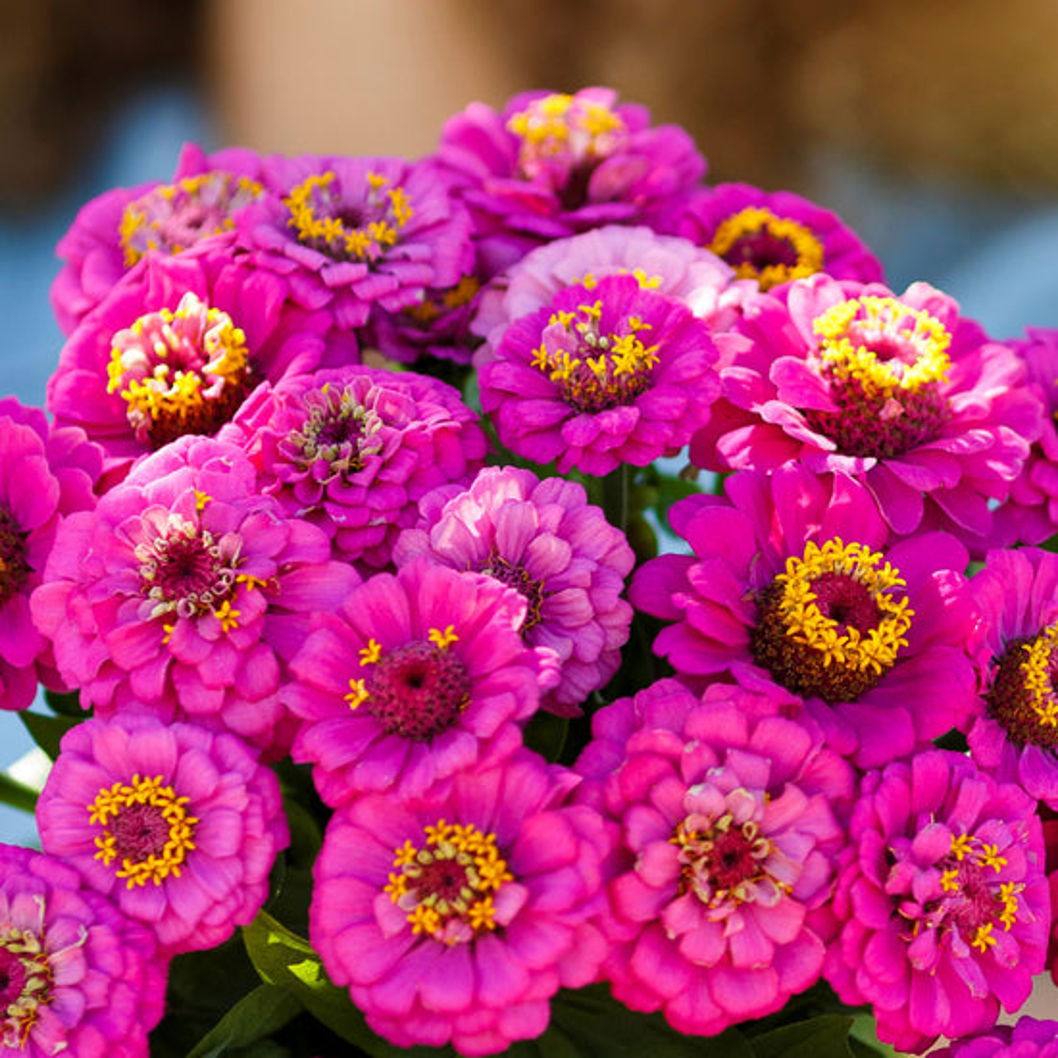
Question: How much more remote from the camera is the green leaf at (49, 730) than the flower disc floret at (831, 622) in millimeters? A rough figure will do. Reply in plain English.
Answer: It's 55 millimetres deeper.

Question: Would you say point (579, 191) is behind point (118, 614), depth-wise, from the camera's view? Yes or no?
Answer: Yes.

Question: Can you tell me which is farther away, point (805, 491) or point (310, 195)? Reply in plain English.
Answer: The more distant is point (310, 195).

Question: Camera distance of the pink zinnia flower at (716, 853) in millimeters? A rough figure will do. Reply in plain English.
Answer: I'd estimate 308 millimetres.

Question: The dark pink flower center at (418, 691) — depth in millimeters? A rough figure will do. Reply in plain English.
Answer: The depth is 312 millimetres.

